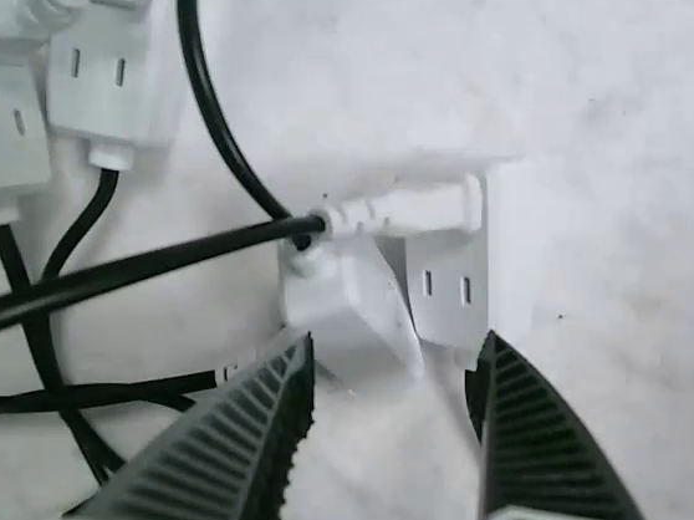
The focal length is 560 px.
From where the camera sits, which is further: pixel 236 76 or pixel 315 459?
pixel 315 459

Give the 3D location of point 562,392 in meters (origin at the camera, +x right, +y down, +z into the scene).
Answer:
(0.065, 0.040, 0.171)

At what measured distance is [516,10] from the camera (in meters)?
0.15

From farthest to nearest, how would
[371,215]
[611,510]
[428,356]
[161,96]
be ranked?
1. [428,356]
2. [161,96]
3. [371,215]
4. [611,510]

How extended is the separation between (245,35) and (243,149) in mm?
31

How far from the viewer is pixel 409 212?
0.417ft

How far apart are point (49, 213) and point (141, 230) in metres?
0.03

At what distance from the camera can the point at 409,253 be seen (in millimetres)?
155

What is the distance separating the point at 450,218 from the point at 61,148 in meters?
0.12

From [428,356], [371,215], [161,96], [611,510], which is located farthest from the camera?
[428,356]

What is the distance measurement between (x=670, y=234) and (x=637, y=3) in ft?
0.21

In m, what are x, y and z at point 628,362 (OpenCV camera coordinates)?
(0.083, 0.030, 0.167)

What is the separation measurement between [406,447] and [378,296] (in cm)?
6.4

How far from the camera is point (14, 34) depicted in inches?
5.30

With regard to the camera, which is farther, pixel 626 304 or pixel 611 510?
pixel 626 304

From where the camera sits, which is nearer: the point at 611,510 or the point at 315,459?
the point at 611,510

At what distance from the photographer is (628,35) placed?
0.486 ft

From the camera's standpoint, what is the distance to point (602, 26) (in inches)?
5.84

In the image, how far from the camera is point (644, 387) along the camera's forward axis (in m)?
0.17

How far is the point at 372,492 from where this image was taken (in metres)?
0.18

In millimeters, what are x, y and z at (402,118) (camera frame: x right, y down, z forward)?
(16, -40, 157)

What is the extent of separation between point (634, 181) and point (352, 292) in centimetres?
8.8

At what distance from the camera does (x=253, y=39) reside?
15.6cm
